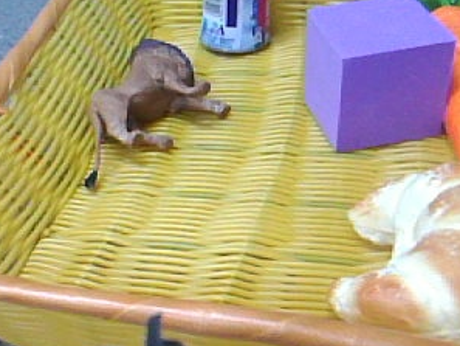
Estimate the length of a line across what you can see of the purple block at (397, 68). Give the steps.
True size ~ 8.1 cm
Edges: (306, 83), (453, 59)
Size in the image = sqrt((453 - 306)**2 + (83 - 59)**2) = 149 px
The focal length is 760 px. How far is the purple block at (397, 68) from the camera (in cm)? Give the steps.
Distance from the camera = focal length * true size / size in the image = 760 * 8.1 / 149 = 41.3 cm
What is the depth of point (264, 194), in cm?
39.0
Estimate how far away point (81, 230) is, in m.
0.377
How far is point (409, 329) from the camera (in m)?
0.269
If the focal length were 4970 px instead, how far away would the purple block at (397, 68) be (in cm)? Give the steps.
Distance from the camera = focal length * true size / size in the image = 4970 * 8.1 / 149 = 270.2 cm
